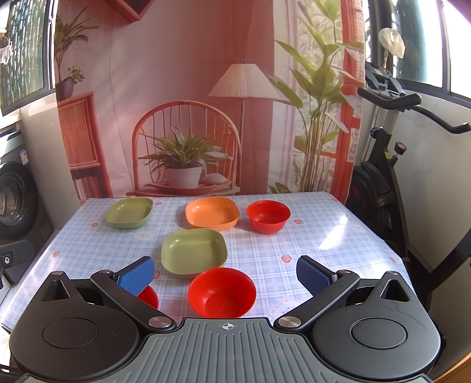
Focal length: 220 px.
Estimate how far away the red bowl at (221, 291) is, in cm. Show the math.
True span ~ 12.1 cm
Opposite edges: (187, 292), (256, 292)
Span in the image = 256 - 187 = 69 px
Depth = focal length * true span / span in the image = 220 * 12.1 / 69 = 38.6 cm
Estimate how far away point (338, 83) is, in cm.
66.7
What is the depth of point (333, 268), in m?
0.456
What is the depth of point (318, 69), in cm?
64.2
